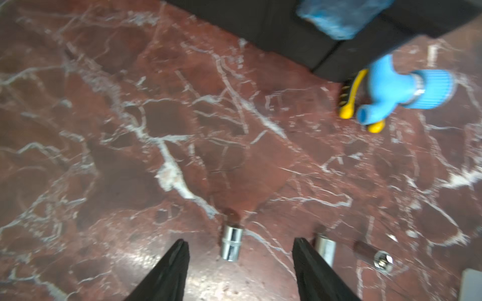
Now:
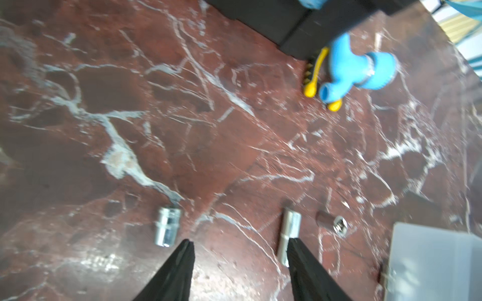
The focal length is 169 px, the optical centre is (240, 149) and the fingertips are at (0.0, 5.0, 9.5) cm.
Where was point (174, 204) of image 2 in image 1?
[209, 217]
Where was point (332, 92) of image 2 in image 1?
[371, 114]
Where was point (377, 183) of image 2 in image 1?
[436, 216]
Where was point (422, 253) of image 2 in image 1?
out of view
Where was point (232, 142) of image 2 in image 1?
[263, 163]
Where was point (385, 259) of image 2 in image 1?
out of view
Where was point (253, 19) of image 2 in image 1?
[287, 50]
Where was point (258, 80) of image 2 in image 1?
[290, 104]
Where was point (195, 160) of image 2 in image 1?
[229, 178]
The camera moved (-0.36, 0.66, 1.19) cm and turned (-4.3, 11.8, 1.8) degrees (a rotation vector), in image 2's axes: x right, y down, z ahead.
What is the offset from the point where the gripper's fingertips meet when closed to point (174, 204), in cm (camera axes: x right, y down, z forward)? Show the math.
Same point in image 1: (209, 217)
Lens distortion: small
Corrected for the turn = (209, 217) rotated by (4.3, -11.8, -1.8) degrees = (175, 208)
Shift in y = 208 − 204 = 4 px, too small to triangulate
Estimated depth ≈ 14.3 cm
Right of the camera ≈ -5.6 cm
Down from the camera ≈ 4.3 cm
From the fingertips = (right, down, depth) − fingertips = (-5.6, 4.3, 14.3) − (0.0, 5.0, 9.5) = (-5.6, -0.7, 4.8) cm
Would the fingertips close on that exact spot? no
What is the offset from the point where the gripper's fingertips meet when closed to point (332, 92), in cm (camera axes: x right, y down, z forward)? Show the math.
Same point in image 1: (371, 114)
Lens distortion: small, but non-square pixels can throw off triangulation
Estimated depth ≈ 18.3 cm
Right of the camera ≈ 10.0 cm
Down from the camera ≈ -5.9 cm
From the fingertips = (right, down, depth) − fingertips = (10.0, -5.9, 18.3) − (0.0, 5.0, 9.5) = (10.0, -10.9, 8.8) cm
Would the fingertips close on that exact spot? no
